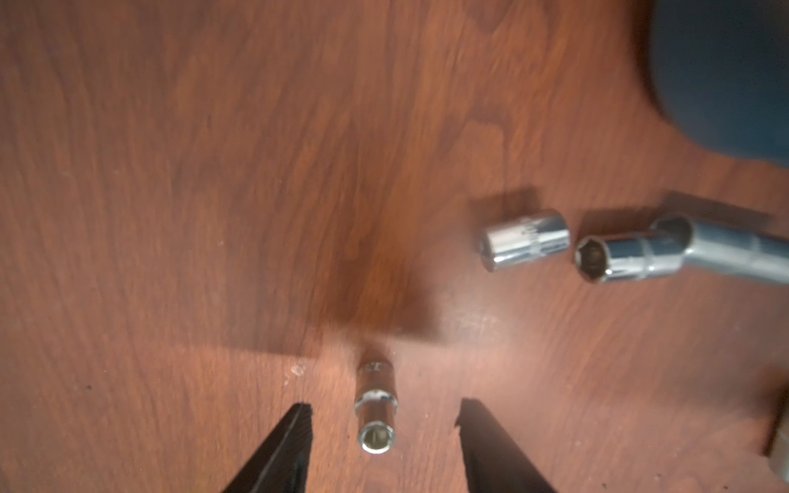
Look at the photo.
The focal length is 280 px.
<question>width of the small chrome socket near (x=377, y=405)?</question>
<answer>1.6 centimetres</answer>
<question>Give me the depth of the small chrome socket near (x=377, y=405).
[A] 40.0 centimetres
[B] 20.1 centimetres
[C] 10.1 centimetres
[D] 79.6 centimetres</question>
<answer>[C] 10.1 centimetres</answer>
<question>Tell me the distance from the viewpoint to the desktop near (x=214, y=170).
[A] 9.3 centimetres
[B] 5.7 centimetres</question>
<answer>[A] 9.3 centimetres</answer>
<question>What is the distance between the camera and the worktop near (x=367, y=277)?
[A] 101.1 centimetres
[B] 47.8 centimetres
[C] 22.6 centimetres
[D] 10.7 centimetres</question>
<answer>[D] 10.7 centimetres</answer>
